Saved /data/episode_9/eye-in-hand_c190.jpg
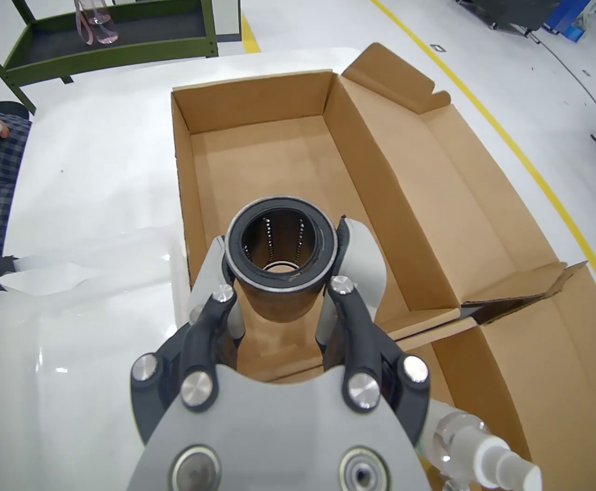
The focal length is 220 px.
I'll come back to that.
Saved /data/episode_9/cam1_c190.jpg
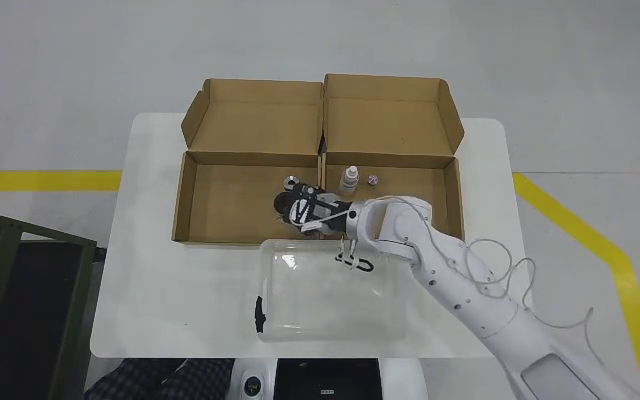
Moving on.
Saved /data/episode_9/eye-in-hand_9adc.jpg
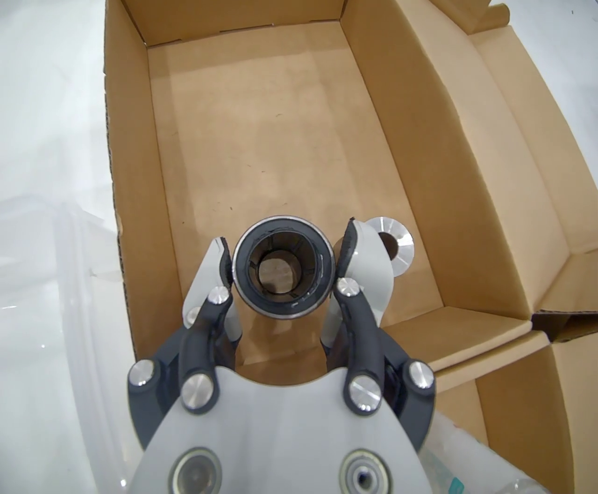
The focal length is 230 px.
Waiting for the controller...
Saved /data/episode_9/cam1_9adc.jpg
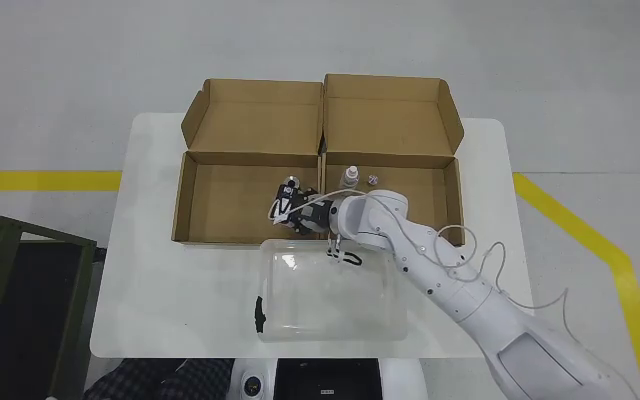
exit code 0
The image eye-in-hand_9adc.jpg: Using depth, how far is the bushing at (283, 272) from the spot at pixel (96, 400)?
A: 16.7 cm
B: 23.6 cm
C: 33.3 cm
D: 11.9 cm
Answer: A
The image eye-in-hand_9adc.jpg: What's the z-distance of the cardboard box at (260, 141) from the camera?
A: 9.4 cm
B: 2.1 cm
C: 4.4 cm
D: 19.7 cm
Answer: D
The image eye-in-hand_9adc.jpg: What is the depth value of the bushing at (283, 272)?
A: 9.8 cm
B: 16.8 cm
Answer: B
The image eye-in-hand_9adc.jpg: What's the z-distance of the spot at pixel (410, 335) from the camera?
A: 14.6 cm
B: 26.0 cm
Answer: A
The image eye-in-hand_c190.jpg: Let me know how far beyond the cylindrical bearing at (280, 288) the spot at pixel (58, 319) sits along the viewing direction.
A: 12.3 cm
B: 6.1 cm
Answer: A
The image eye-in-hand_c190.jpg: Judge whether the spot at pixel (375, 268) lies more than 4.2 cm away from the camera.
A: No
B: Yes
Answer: B
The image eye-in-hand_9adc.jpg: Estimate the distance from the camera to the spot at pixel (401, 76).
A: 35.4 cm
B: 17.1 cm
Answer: B
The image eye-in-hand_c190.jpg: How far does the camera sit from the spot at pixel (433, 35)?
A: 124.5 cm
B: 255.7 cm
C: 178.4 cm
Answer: C
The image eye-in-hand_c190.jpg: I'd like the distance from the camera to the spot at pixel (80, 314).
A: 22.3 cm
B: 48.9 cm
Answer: A
